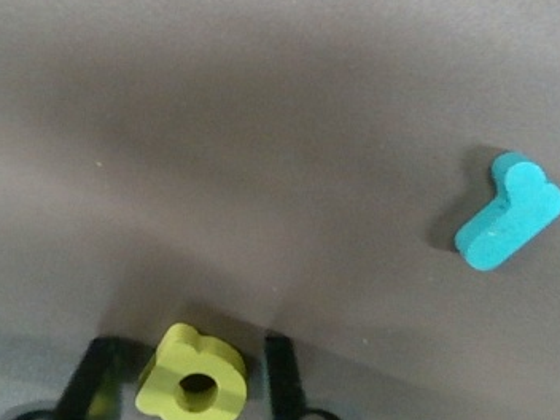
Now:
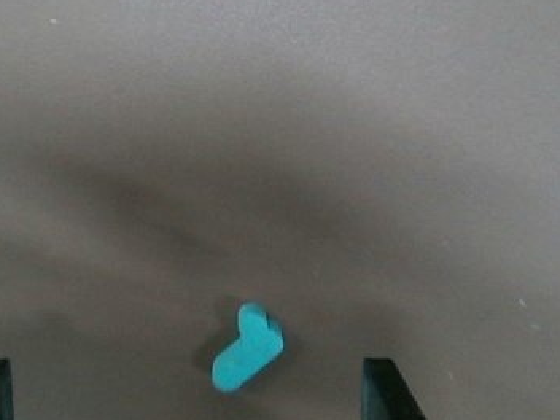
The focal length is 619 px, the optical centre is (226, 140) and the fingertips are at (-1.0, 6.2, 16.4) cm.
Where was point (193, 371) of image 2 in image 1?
[424, 248]
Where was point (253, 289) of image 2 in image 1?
[511, 132]
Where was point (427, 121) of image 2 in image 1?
out of view
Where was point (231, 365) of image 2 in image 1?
[492, 235]
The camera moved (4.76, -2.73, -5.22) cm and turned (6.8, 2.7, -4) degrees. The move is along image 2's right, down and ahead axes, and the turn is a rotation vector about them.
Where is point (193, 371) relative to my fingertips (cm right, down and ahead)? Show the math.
Match in image 1: (424, 248)
Lens distortion: small
With the camera's turn undone = (424, 248) rotated by (-6.8, -2.7, 4) degrees = (387, 337)
Parallax in x = 387 - 193 = 194 px
Pixels from centre = 387 - 226 = 161 px
Depth = (focal length * move right - pixels from centre * move ahead) / parallax = (619 * 4.76 - 161 * (-5.22)) / 194 = (2946.44 - (-840.42)) / 194 = 3786.86 / 194 = 19.5 cm
Right of the camera = (x - centre x) * depth / focal length = (193 - 226) * 19.5 / 619 = -1.0 cm
Down from the camera = (y - centre y) * depth / focal length = (371 - 140) * 19.5 / 619 = 7.3 cm
From the fingertips = (right, down, depth) - fingertips = (-1.0, 7.3, 19.5) - (-1.0, 6.2, 16.4) = (0.0, 1.1, 3.1) cm
If I closed now, would that point be between the fingertips? no
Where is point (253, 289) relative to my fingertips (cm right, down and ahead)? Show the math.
Match in image 1: (511, 132)
Lens distortion: small
With the camera's turn undone = (511, 132) rotated by (-6.8, -2.7, 4) degrees = (476, 224)
Parallax in x = 476 - 253 = 223 px
Pixels from centre = 476 - 226 = 250 px
Depth = (focal length * move right - pixels from centre * move ahead) / parallax = (619 * 4.76 - 250 * (-5.22)) / 223 = (2946.44 - (-1305)) / 223 = 4251.44 / 223 = 19.1 cm
Right of the camera = (x - centre x) * depth / focal length = (253 - 226) * 19.1 / 619 = 0.8 cm
Down from the camera = (y - centre y) * depth / focal length = (289 - 140) * 19.1 / 619 = 4.6 cm
From the fingertips = (right, down, depth) - fingertips = (0.8, 4.6, 19.1) - (-1.0, 6.2, 16.4) = (1.8, -1.6, 2.7) cm
If I closed now, would that point be between the fingertips? no
